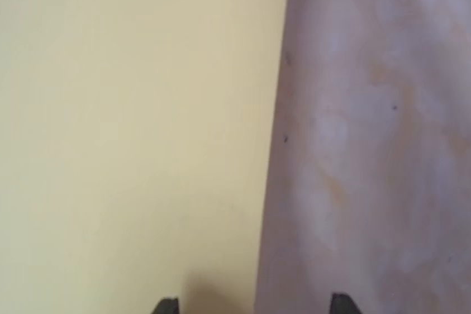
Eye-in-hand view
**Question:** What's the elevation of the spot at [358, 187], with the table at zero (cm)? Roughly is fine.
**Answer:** Approx. 0 centimeters

